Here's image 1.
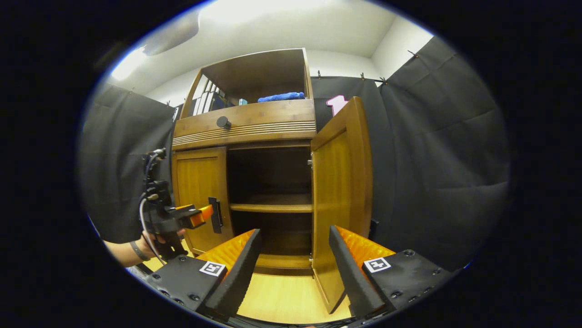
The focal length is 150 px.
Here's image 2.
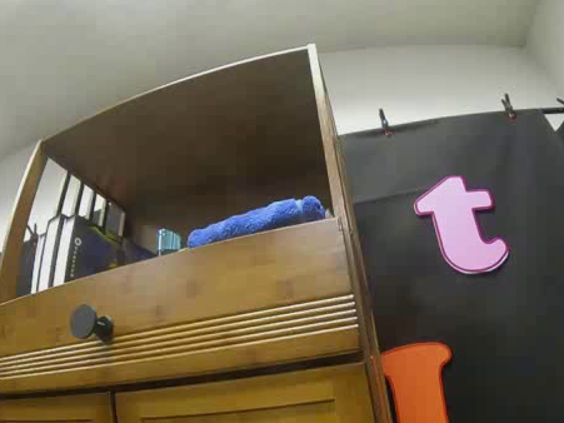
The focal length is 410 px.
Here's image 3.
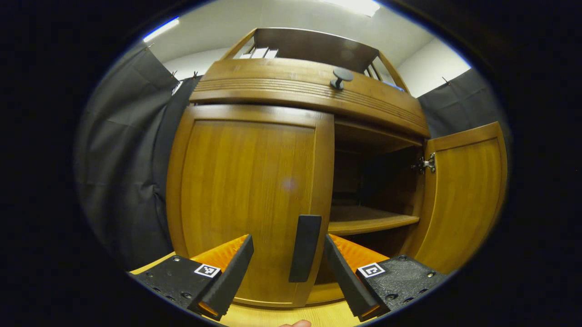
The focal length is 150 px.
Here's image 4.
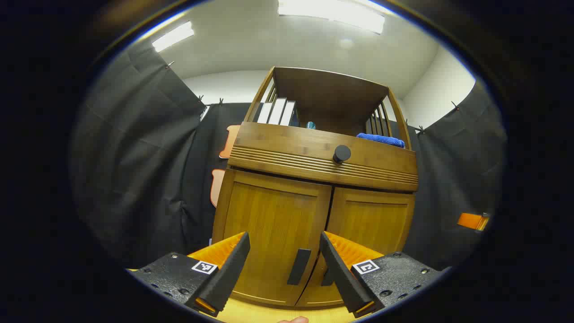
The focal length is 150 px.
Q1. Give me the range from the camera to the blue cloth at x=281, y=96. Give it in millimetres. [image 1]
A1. 494 millimeters

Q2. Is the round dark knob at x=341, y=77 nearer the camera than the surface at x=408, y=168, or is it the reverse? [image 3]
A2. the round dark knob at x=341, y=77

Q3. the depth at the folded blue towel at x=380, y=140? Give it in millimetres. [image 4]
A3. 396 millimeters

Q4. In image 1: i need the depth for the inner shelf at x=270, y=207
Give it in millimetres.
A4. 496 millimeters

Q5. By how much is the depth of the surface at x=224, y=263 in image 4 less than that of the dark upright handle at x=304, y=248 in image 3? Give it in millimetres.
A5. 106 millimeters

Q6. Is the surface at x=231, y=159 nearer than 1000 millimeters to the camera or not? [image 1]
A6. yes

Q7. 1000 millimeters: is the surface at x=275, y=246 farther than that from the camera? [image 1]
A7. no

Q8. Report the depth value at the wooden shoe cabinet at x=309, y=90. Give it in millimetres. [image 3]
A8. 228 millimeters

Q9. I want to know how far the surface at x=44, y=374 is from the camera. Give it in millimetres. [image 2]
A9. 389 millimeters

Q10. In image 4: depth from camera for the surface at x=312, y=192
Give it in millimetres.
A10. 335 millimeters

